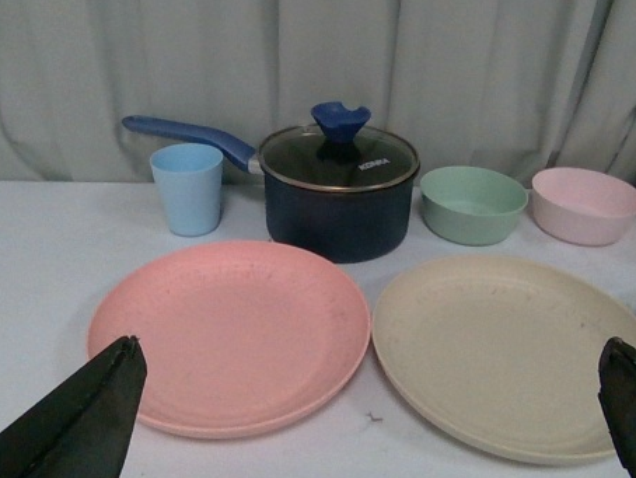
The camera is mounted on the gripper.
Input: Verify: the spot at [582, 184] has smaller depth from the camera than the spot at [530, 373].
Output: nope
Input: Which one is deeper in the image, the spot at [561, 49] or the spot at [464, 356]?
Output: the spot at [561, 49]
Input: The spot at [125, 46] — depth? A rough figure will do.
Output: roughly 24 inches
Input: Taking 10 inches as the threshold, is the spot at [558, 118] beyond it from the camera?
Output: yep
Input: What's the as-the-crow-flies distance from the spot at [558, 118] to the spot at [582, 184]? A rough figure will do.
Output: roughly 4 inches
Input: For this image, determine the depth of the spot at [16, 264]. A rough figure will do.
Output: roughly 22 inches
